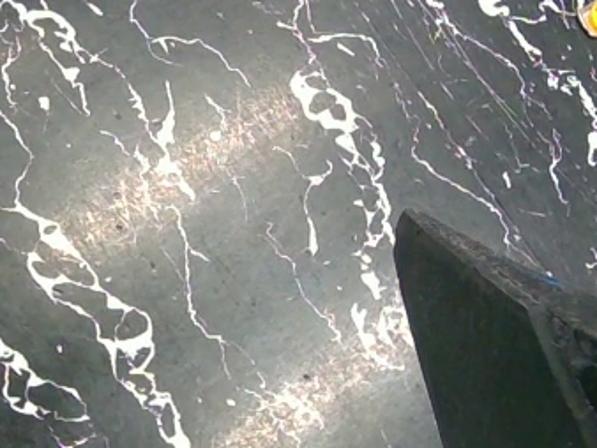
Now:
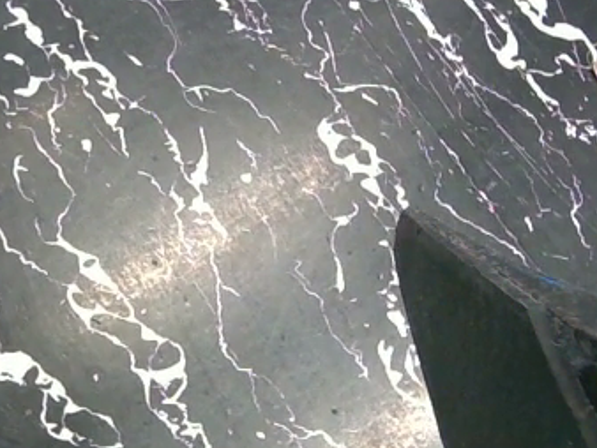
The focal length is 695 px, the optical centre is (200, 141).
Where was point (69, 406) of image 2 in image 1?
[32, 379]
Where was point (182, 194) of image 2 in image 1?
[148, 155]
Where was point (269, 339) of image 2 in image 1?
[239, 305]
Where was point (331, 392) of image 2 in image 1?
[303, 357]
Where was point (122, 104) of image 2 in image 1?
[82, 58]
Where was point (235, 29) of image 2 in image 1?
out of view
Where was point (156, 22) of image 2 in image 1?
out of view
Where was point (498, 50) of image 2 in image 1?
out of view
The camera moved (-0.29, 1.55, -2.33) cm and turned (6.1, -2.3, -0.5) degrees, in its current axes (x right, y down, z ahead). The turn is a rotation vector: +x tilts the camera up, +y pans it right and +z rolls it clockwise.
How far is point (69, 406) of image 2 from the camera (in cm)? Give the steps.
In image 1: (32, 379)
Lens distortion: small
Corrected for the turn = (32, 379) rotated by (-6.1, 2.3, 0.5) degrees = (52, 461)
Disparity in y = 461 - 406 = 55 px
Pixels from centre = 461 - 141 = 320 px
Depth = (focal length · move down - pixels from centre · move ahead) / disparity = (695 · 1.55 - 320 · (-2.33)) / 55 = (1077.25 - (-745.6)) / 55 = 1822.85 / 55 = 33.1 cm
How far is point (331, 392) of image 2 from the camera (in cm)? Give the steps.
In image 1: (303, 357)
Lens distortion: small
Corrected for the turn = (303, 357) rotated by (-6.1, 2.3, 0.5) degrees = (334, 444)
Disparity in y = 444 - 392 = 52 px
Pixels from centre = 444 - 141 = 303 px
Depth = (focal length · move down - pixels from centre · move ahead) / disparity = (695 · 1.55 - 303 · (-2.33)) / 52 = (1077.25 - (-705.99)) / 52 = 1783.24 / 52 = 34.3 cm
